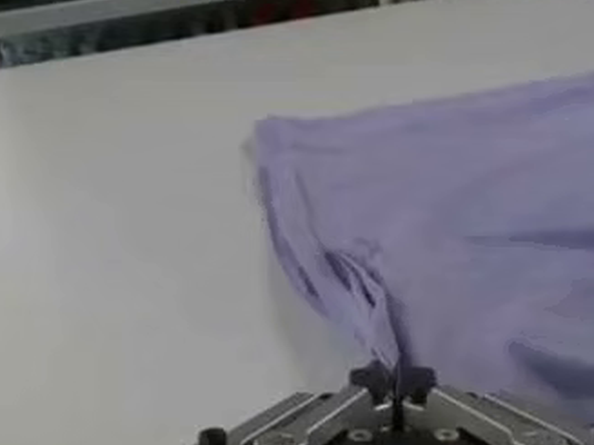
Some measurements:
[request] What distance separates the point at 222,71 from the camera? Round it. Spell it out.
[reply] Fifty-seven centimetres.
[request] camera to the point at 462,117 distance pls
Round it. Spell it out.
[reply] Forty-four centimetres.
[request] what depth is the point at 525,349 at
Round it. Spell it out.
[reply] Twenty-six centimetres.
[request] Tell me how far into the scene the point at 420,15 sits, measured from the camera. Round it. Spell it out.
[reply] Sixty-two centimetres.
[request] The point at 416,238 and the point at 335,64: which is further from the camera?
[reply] The point at 335,64.
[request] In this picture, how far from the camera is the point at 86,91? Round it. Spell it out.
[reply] Fifty-eight centimetres.
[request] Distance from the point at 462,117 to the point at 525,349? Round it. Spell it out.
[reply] Twenty-three centimetres.
